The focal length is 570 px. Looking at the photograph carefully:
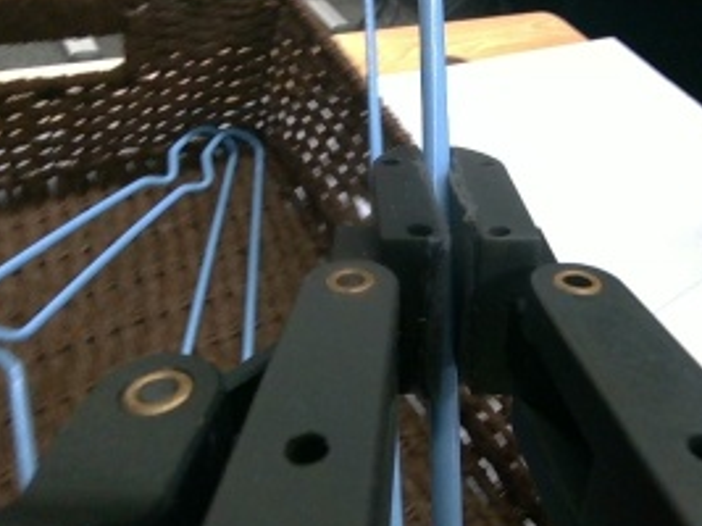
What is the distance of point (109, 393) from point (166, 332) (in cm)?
24.6

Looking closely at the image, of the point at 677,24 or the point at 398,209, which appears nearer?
the point at 398,209

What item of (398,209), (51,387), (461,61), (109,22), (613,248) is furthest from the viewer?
(461,61)

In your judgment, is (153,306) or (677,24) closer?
(153,306)

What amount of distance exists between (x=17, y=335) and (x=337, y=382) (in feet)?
0.853

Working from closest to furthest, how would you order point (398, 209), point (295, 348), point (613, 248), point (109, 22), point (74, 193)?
point (295, 348) < point (398, 209) < point (109, 22) < point (74, 193) < point (613, 248)

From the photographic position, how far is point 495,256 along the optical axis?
0.281 feet

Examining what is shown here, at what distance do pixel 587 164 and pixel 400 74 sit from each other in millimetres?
188

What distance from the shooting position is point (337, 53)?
0.306 meters

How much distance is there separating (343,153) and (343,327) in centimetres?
25.6

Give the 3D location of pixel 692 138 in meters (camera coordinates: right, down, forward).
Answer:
(0.366, -0.134, 0.579)

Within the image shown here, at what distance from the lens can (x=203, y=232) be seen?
0.346 m

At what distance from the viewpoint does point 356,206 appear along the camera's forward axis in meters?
0.318

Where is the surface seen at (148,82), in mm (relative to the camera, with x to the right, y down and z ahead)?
(-115, -103, 332)

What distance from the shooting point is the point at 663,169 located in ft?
1.721

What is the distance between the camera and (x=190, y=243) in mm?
339

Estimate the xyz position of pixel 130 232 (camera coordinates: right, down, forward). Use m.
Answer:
(-0.124, -0.017, 0.331)

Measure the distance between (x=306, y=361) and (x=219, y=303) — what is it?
0.261 metres

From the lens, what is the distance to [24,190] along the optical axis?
335mm

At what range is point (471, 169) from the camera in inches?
4.17

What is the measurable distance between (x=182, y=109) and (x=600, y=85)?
46.2 centimetres

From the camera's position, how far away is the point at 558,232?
0.428 meters
